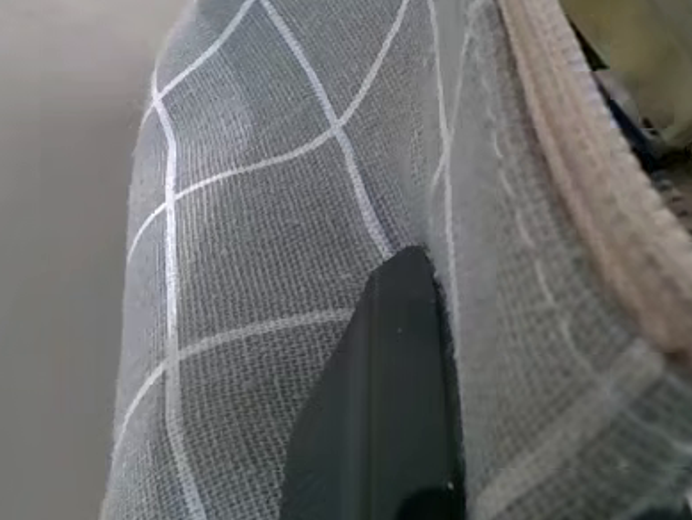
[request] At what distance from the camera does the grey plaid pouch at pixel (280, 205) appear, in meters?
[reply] The depth is 0.119 meters.
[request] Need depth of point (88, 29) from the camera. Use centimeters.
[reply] 21.4 centimeters, roughly.
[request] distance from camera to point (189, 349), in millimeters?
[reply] About 106 millimeters.
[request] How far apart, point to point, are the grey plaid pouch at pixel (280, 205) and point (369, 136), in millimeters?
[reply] That's roughly 19 millimeters.
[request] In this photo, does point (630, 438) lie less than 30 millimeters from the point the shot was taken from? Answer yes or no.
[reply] no
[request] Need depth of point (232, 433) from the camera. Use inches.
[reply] Point (232, 433) sits about 3.7 inches away.
